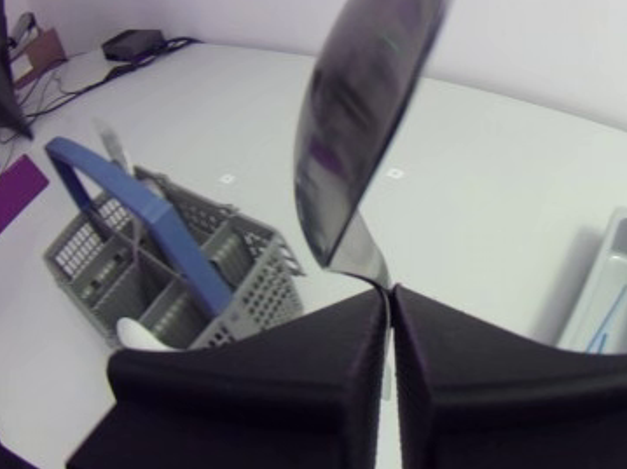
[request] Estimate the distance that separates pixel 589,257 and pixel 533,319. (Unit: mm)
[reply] 110 mm
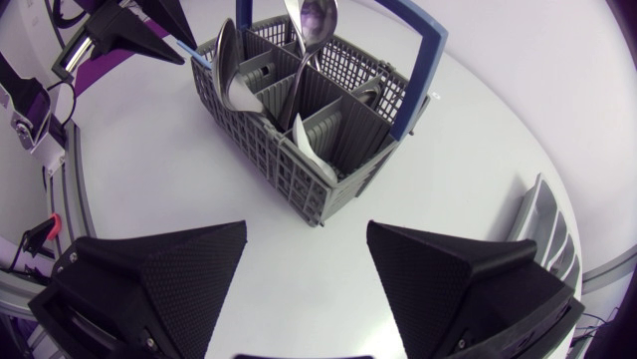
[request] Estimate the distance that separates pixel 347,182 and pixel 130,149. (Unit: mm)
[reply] 326 mm
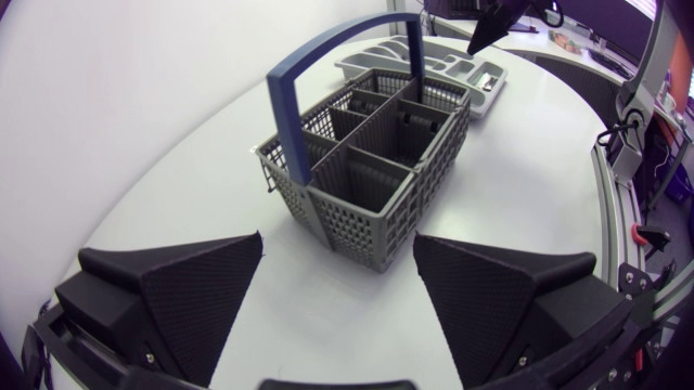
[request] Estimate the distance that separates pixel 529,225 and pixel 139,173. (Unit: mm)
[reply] 798 mm
